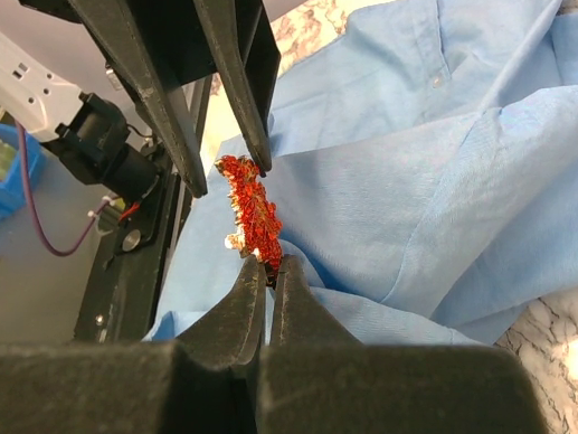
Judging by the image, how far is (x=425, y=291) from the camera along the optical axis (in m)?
0.188

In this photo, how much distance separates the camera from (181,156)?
0.148 metres

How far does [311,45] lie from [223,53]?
0.465m

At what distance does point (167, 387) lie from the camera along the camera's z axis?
0.125 ft

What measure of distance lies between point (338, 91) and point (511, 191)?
1.052 feet

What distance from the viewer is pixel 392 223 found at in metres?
0.189

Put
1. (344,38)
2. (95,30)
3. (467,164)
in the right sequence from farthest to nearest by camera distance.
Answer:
(344,38)
(467,164)
(95,30)

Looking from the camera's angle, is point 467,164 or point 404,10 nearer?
point 467,164

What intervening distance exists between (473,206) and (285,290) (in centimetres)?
11.4

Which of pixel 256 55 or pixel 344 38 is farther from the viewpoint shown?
pixel 344 38

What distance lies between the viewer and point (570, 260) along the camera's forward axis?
0.228 m

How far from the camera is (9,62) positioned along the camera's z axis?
0.433 m

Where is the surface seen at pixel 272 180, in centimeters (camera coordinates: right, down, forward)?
(-0.7, -1.6, 19.5)

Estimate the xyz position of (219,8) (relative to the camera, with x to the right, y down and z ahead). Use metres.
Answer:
(-0.023, -0.070, 0.145)

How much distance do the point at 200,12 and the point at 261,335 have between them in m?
0.112

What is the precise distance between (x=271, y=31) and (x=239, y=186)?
0.294 feet

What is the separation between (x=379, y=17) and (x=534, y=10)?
0.559ft

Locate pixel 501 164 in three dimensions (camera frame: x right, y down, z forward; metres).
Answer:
(0.091, -0.022, 0.186)

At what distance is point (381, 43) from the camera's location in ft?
1.511

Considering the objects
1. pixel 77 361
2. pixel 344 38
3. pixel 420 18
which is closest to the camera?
pixel 77 361

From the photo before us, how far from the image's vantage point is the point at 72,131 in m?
0.482

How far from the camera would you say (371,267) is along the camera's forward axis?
0.184 metres

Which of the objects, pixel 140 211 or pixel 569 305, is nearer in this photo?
pixel 569 305
